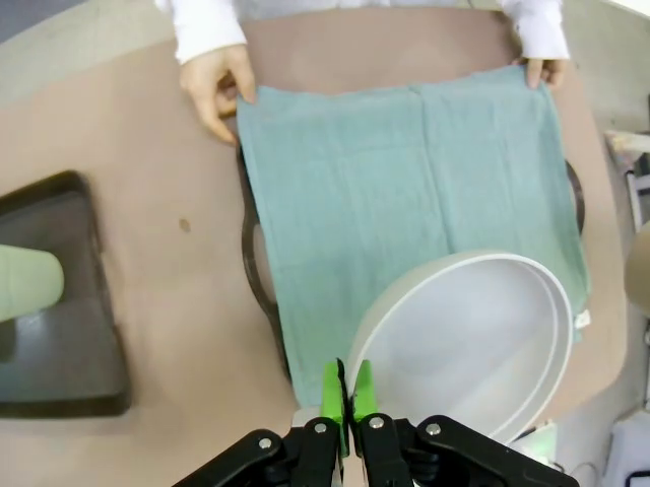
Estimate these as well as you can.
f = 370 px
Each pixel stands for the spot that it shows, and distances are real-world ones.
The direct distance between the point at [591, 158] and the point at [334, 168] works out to 0.436 m.
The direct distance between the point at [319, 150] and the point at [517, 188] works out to 0.260 m.
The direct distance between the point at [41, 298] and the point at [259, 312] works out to 0.245 m.
